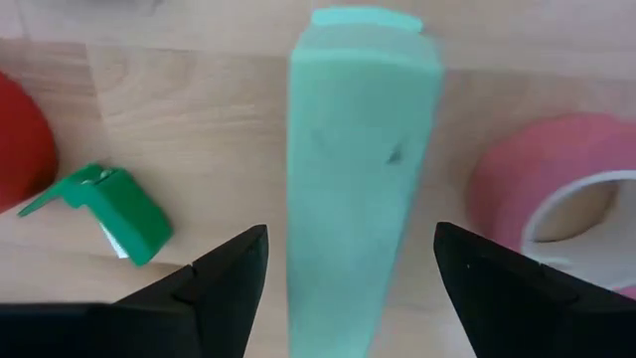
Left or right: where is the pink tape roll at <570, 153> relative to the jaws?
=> Right, judging by the image.
